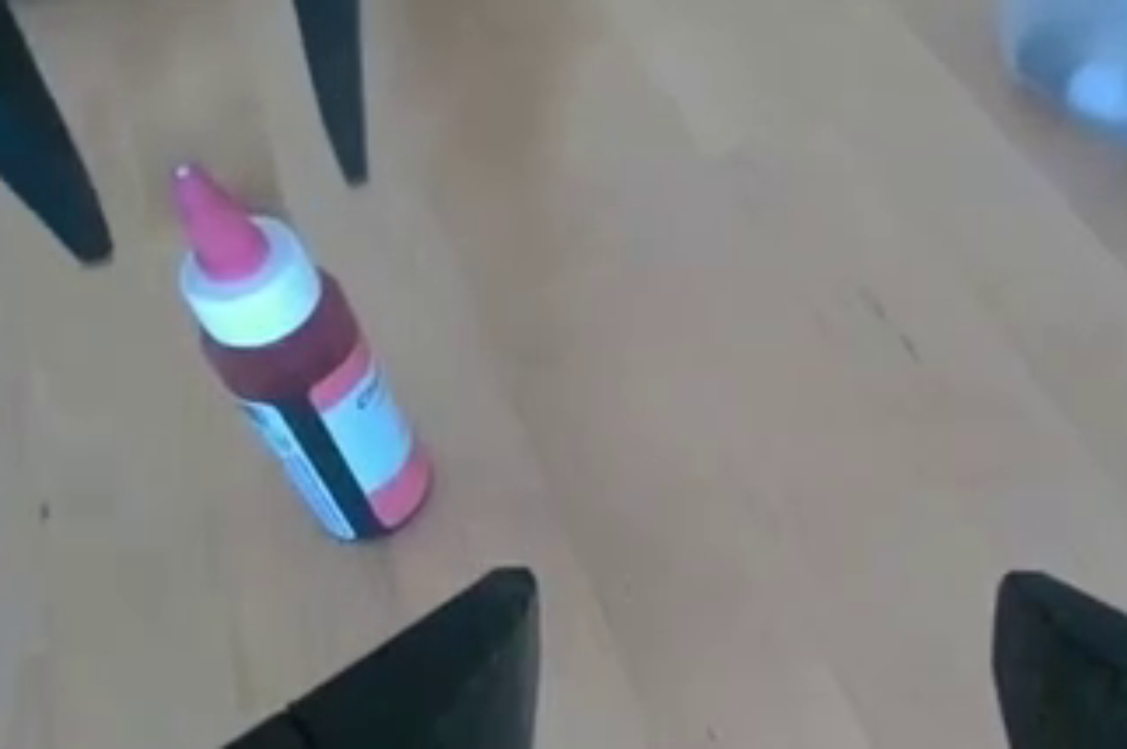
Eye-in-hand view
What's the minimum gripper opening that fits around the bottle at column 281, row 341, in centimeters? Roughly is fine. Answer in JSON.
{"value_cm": 3}
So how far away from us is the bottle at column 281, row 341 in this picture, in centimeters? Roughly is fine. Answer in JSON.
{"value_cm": 25}
